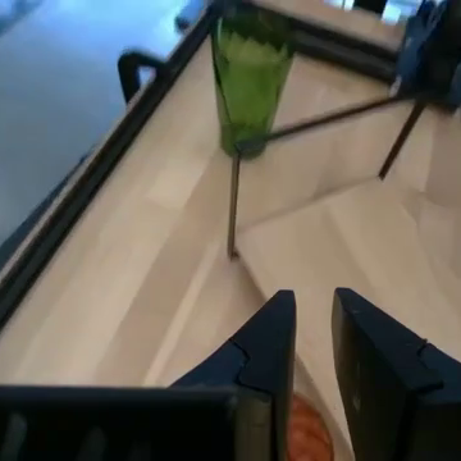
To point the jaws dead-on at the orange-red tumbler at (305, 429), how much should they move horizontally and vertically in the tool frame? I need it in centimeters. right by 1.0 cm, down by 17.6 cm
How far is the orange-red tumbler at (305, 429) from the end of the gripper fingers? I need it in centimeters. 22.1 cm
